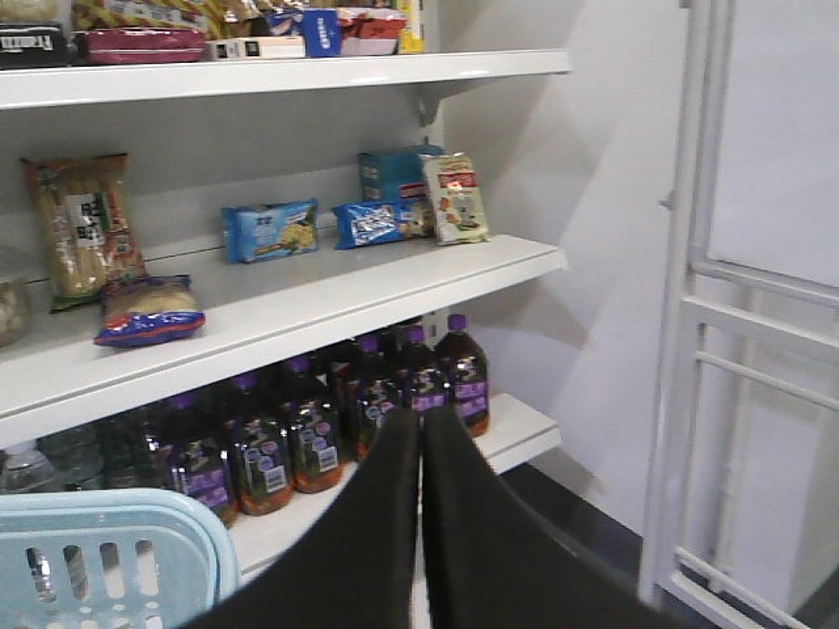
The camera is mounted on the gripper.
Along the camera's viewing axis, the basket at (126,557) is 32.9cm out.
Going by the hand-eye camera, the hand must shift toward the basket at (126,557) down.
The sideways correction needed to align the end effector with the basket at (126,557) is 14.7cm left.
